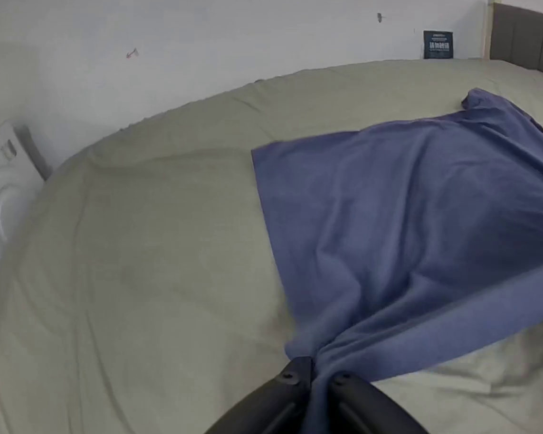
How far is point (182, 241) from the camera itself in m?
0.352

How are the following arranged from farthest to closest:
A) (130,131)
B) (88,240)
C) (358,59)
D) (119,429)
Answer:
(358,59)
(130,131)
(88,240)
(119,429)

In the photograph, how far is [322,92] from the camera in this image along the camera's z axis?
2.189 ft

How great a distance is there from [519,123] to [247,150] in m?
0.527

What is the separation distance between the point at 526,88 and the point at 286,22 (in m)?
0.884

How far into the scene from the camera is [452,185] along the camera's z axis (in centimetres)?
29.5

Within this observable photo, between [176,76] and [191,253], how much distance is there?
2.966 feet

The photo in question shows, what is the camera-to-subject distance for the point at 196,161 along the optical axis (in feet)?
1.653

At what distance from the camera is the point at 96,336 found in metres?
0.279

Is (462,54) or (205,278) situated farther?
(462,54)

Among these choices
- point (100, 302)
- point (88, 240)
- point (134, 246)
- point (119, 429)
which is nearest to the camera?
point (119, 429)

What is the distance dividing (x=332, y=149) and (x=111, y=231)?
1.286 feet

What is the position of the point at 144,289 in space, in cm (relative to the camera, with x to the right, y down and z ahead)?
(-16.2, 8.7, 31.0)

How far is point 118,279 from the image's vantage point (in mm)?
336

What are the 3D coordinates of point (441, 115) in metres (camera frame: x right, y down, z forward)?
(0.339, -0.222, 0.459)

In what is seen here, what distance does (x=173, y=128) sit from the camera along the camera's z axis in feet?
2.375

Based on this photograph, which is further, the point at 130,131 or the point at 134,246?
the point at 130,131

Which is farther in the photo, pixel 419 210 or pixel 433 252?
pixel 419 210

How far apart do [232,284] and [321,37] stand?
103.7 centimetres

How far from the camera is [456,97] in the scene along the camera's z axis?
0.525 metres

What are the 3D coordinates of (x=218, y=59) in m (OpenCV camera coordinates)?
(-0.223, -0.607, 0.934)

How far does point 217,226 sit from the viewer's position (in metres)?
0.354

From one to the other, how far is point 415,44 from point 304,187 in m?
1.115
